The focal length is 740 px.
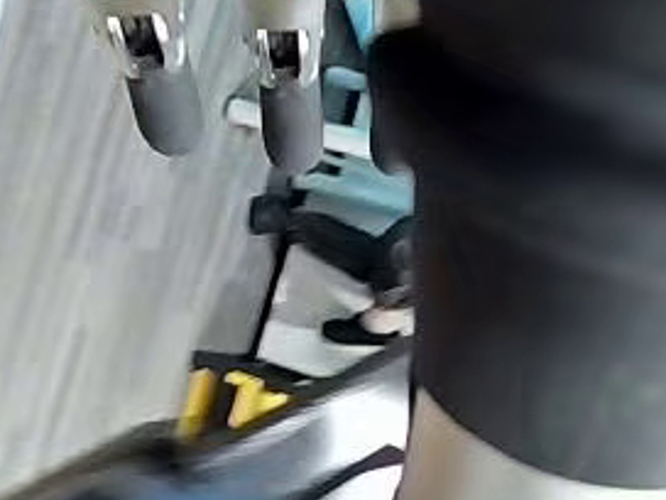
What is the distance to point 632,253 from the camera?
0.244ft

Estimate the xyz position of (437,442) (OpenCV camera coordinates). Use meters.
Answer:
(0.015, 0.028, 0.103)

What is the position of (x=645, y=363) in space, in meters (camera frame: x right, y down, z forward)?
(0.036, 0.013, 0.082)

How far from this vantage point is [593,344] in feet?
0.269

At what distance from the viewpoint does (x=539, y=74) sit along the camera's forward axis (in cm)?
7.2

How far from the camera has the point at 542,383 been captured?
87 millimetres

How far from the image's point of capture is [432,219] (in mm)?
89

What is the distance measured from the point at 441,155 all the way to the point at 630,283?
0.96 inches

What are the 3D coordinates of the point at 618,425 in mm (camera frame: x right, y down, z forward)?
(35, 21, 86)

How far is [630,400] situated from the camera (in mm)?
85

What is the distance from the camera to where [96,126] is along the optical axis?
121.3 cm

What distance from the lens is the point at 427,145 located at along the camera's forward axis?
0.269 ft

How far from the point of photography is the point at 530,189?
0.248 feet
